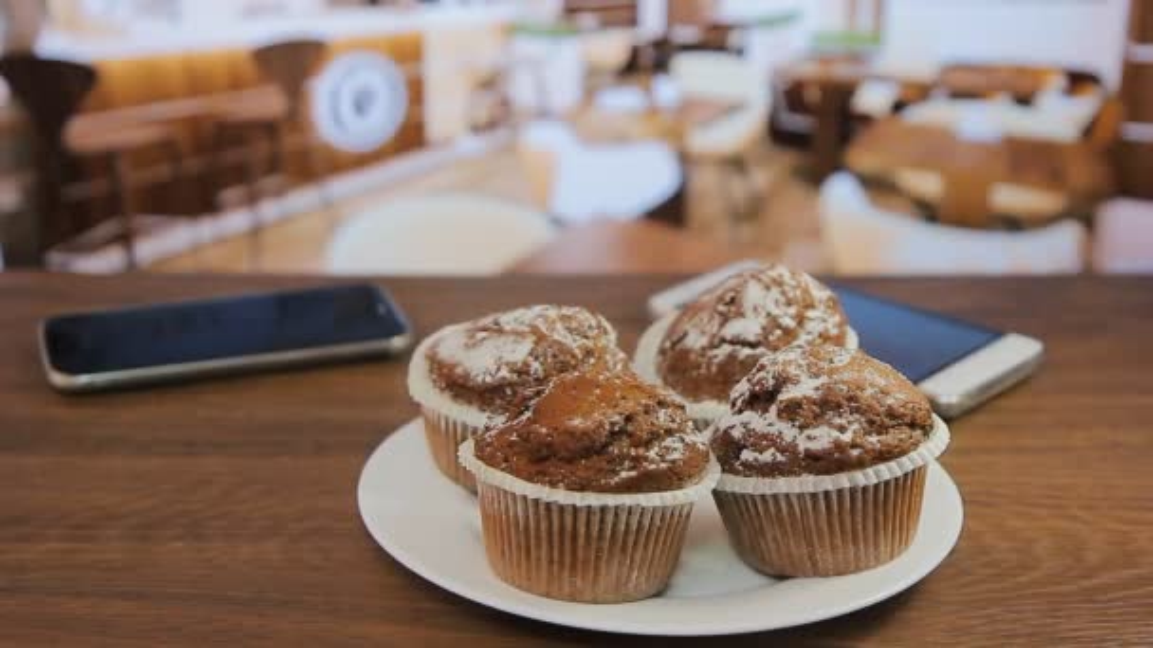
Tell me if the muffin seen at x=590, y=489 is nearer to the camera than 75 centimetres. Yes
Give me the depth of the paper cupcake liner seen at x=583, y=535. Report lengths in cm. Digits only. 46.8
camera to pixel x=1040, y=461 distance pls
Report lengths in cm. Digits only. 57.2
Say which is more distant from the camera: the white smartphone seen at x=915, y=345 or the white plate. white smartphone
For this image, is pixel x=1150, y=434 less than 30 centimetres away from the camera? No
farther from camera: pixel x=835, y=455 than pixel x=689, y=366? No
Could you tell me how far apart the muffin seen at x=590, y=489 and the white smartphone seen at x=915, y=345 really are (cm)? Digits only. 22.3
